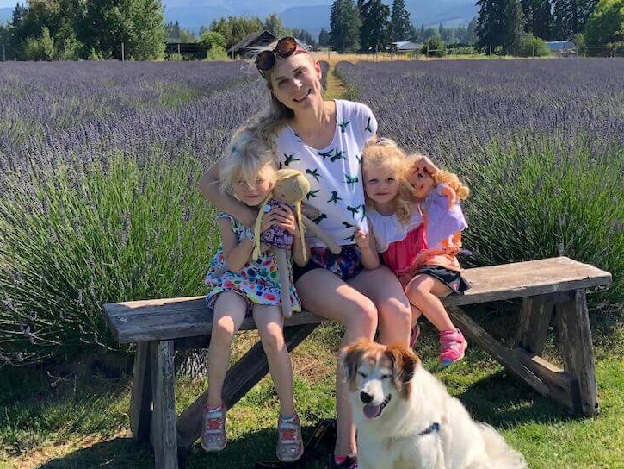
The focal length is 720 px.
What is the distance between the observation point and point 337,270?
2.62 m

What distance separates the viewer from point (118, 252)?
2.89m

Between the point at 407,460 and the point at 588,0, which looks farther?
the point at 588,0

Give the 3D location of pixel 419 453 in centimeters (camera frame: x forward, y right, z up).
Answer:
(202, 30, -61)

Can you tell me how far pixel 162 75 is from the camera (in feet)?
50.6

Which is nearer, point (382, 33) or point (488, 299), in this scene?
point (488, 299)

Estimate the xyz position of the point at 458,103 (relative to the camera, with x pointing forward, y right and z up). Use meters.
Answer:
(7.20, 1.49, 1.33)

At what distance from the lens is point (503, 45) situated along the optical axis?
203 ft

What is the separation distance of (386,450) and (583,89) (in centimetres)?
848

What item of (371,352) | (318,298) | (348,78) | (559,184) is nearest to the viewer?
(371,352)

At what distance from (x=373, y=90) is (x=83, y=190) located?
30.6 feet

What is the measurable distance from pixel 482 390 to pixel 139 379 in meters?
1.50

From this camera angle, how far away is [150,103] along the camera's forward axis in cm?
905

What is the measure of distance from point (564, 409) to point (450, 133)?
91.6 inches

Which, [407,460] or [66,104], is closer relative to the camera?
[407,460]

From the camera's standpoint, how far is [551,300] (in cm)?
307

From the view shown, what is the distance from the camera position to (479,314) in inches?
153

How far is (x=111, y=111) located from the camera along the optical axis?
7.01 metres

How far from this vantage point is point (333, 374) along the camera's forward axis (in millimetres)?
3374

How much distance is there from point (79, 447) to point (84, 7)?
40.7 m

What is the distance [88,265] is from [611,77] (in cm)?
1218

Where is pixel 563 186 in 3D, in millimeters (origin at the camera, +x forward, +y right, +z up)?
(3690, 1308, 248)

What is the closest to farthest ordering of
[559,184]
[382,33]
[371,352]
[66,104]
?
[371,352] < [559,184] < [66,104] < [382,33]
